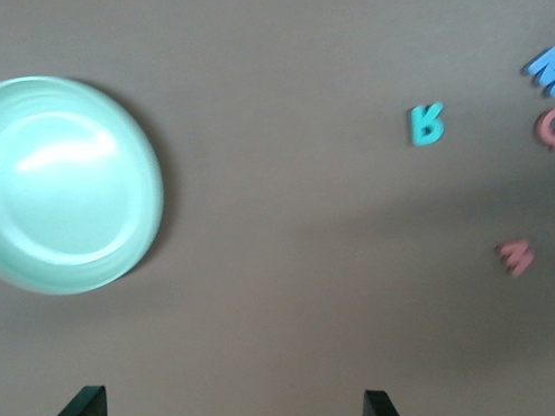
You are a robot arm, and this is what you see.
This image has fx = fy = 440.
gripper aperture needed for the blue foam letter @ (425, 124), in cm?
I'd say 3.0 cm.
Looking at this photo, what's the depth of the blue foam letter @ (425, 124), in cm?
Depth: 39.9 cm.
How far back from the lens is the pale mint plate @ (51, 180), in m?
0.415 m.
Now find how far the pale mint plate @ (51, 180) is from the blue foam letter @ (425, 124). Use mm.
Somewhere around 356 mm.
